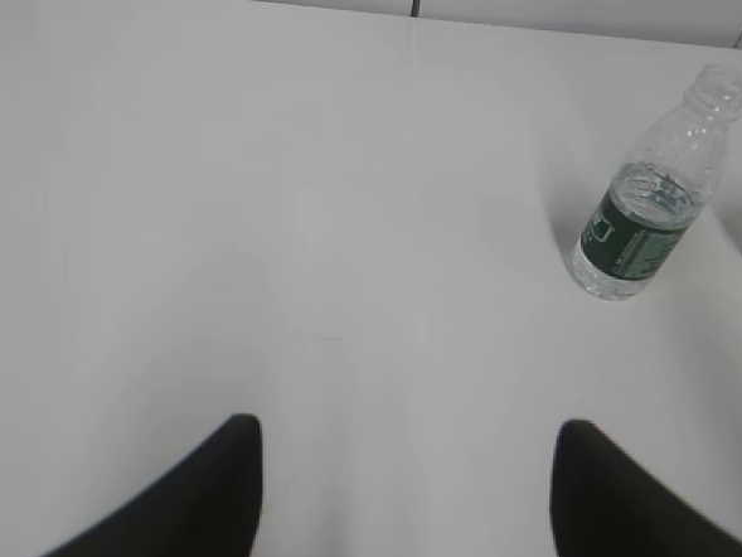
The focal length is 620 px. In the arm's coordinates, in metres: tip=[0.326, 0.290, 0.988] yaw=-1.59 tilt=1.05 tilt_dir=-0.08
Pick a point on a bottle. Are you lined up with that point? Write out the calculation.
Bottle: at (643, 214)
Where the gripper would land, going straight down: below the picture
Gap right in the picture ≈ 0.153 m
Gap up in the picture ≈ 0.214 m
Picture right, in the arm's axes = (cos(yaw), sin(yaw)) = (cos(-1.59), sin(-1.59)) = (-0.019, -1.000)
Picture up, in the arm's axes = (-sin(yaw), cos(yaw)) = (1.000, -0.019)
Move = gap right × picture right + gap up × picture up = 0.153 × (-0.019, -1.000) + 0.214 × (1.000, -0.019) = (0.211, -0.157) m
Goal = tip + move = (0.326, 0.290) + (0.211, -0.157) = (0.537, 0.133) m
Distance to move = √(0.211² + (-0.157)²) = 0.263 m
Lined up (within 0.02 m)? 0.263 ≥ 0.02, so no
